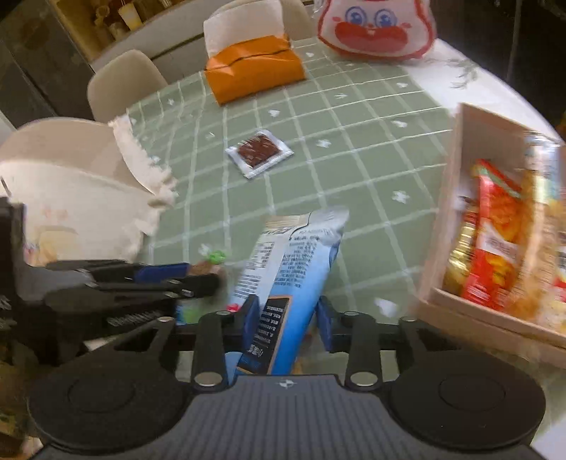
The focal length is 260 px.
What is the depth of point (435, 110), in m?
0.281
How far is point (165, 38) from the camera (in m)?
0.860
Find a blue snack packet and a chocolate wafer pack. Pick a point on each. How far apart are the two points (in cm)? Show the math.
Blue snack packet: at (293, 268), depth ≈ 13.8 cm
Chocolate wafer pack: at (260, 151), depth ≈ 31.4 cm
Gap in the image plane ≈ 12.9 cm
Depth gap = 31.4 - 13.8 = 17.6 cm
Total distance = sqrt(gap in the image plane^2 + depth gap^2) = sqrt(12.9^2 + 17.6^2) = 21.8 cm
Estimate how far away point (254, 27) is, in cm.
32.1
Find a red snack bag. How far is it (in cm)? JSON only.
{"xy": [495, 233], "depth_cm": 15.9}
